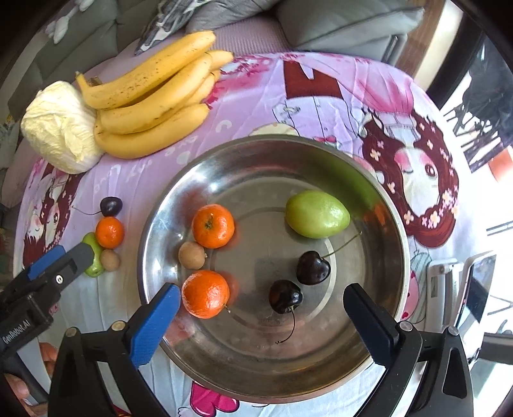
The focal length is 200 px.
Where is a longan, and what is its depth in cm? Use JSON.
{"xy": [192, 254], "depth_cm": 16.0}
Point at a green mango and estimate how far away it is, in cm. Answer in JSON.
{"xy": [317, 214], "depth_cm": 14.5}
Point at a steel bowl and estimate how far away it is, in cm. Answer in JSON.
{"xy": [256, 150], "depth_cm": 17.2}
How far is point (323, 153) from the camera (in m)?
0.162
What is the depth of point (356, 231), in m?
0.170
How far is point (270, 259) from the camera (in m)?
0.176
